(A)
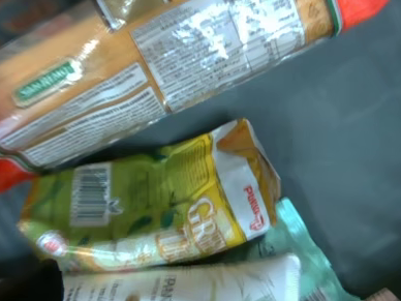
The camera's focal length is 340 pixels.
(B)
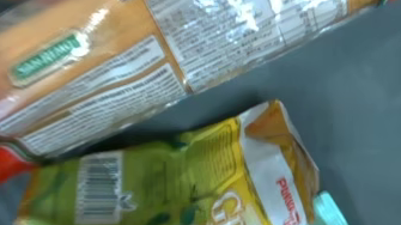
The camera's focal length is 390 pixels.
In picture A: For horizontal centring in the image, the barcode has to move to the right.
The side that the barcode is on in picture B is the left.
